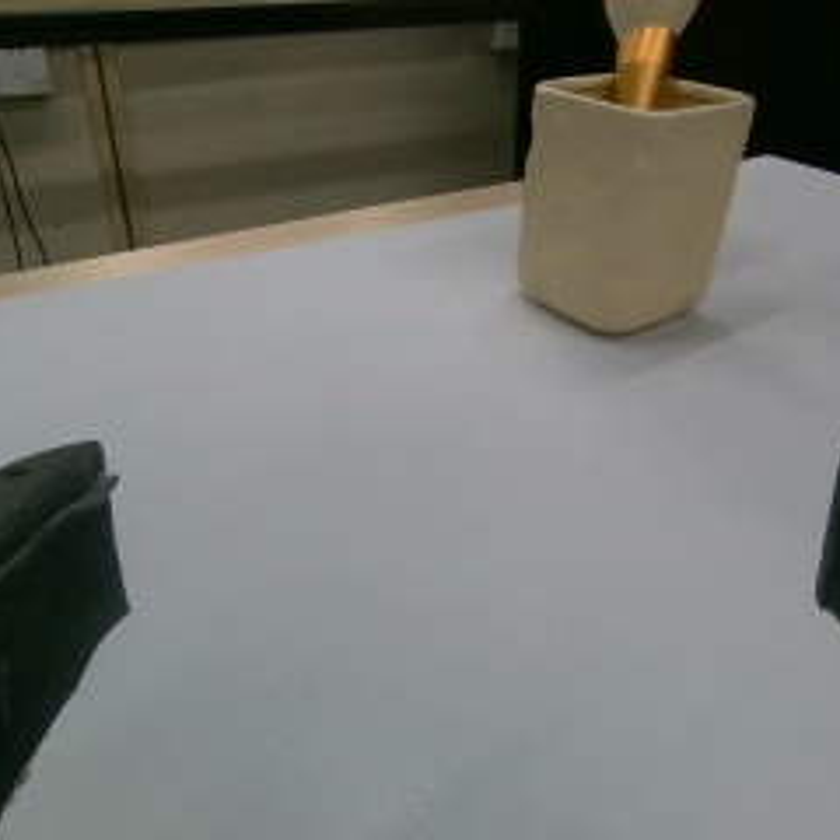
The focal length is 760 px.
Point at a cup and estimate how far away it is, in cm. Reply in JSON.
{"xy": [631, 169], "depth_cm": 33.0}
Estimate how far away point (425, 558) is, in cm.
25.3
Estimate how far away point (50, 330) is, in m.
0.378
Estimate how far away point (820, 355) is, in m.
0.372
